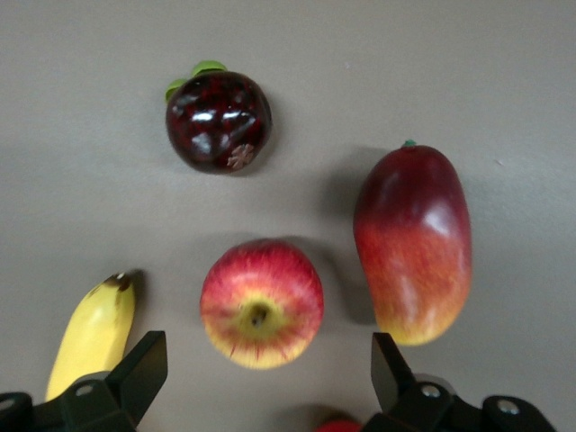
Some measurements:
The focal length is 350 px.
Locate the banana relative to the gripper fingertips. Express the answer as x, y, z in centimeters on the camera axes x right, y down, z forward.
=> (-11.7, 1.8, 5.8)
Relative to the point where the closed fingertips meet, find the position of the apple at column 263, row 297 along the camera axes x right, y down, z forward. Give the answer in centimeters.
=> (-0.4, -2.1, 2.1)
